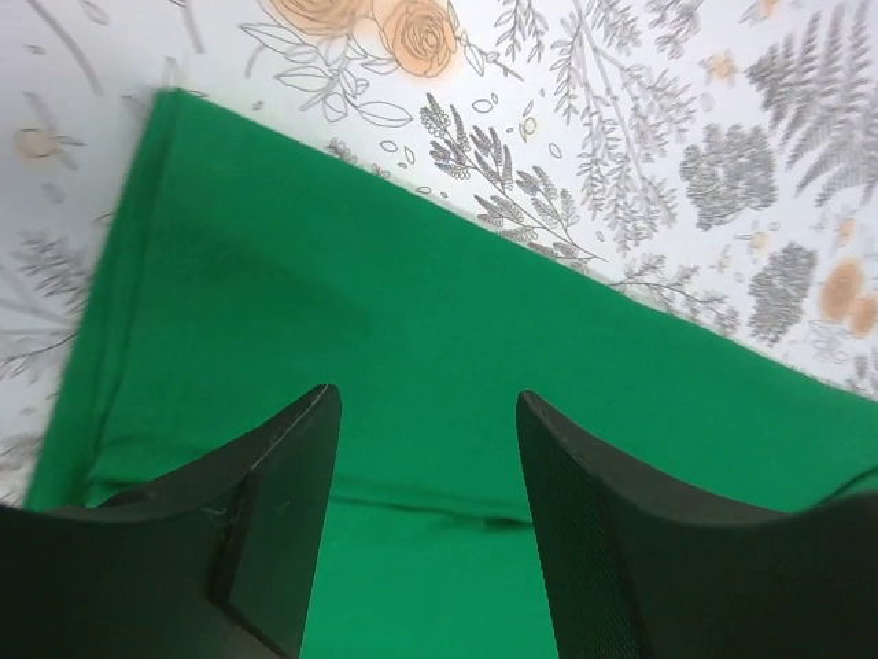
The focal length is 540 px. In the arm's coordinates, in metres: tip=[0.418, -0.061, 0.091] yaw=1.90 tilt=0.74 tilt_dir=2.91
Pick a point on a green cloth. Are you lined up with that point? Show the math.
Green cloth: pixel (266, 271)
Spot straight below the gripper: (347, 337)
Gap right in the image ≈ -0.029 m
Gap up in the image ≈ 0.028 m
Image right, in the arm's axes = (cos(yaw), sin(yaw)) = (cos(1.90), sin(1.90)) = (-0.323, 0.946)
Image up, in the arm's axes = (-sin(yaw), cos(yaw)) = (-0.946, -0.323)
Move = gap right × image right + gap up × image up = -0.029 × (-0.323, 0.946) + 0.028 × (-0.946, -0.323) = (-0.017, -0.036) m
Goal = tip + move = (0.418, -0.061) + (-0.017, -0.036) = (0.401, -0.097) m
Length of the move = √((-0.017)² + (-0.036)²) = 0.040 m
Lined up (within 0.02 m)? 0.040 ≥ 0.02, so no
